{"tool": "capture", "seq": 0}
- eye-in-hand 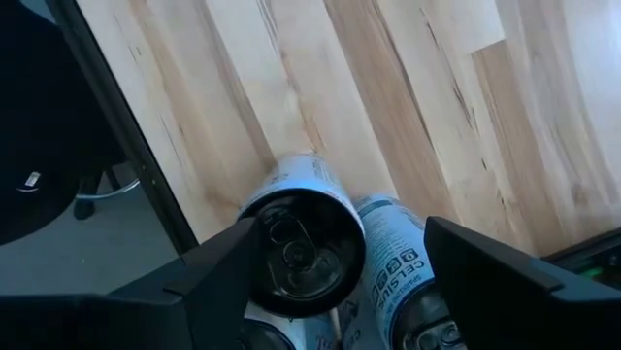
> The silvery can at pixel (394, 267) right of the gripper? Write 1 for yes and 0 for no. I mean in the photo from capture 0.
1
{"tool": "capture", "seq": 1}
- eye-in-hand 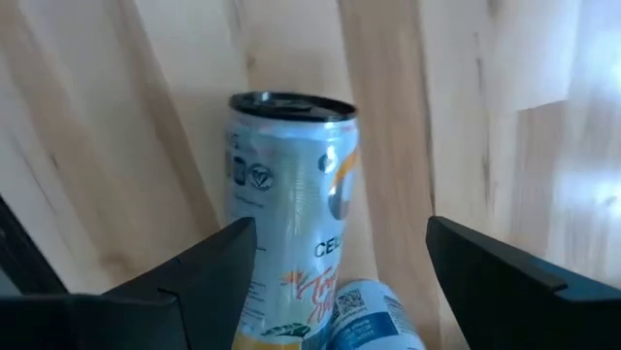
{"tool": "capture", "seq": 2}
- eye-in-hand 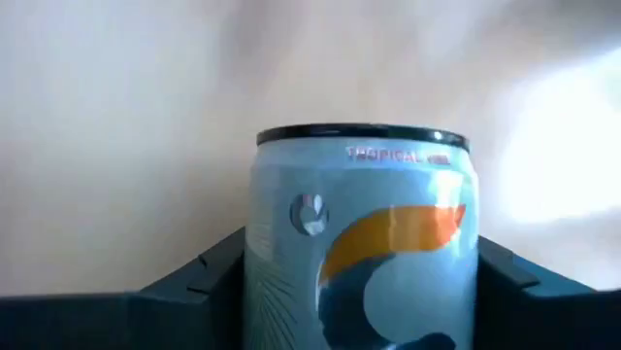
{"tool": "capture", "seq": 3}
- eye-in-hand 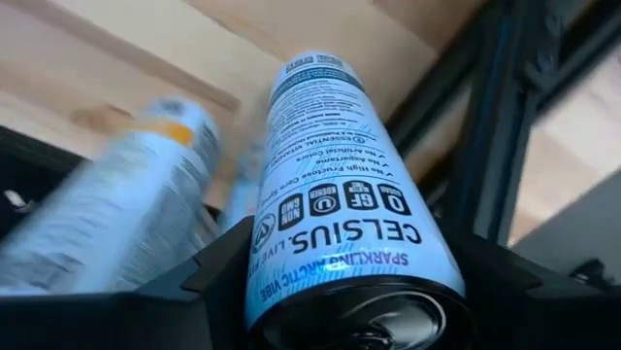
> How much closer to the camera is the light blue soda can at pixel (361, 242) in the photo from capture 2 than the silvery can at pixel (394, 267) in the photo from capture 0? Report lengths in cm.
9.8 cm
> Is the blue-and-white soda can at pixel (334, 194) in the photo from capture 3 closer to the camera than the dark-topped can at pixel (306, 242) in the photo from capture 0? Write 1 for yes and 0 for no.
1
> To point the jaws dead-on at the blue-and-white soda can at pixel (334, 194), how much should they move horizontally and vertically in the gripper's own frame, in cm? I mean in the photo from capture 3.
0.6 cm left; 2.5 cm up
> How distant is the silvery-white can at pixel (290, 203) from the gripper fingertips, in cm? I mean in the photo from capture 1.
2.4 cm
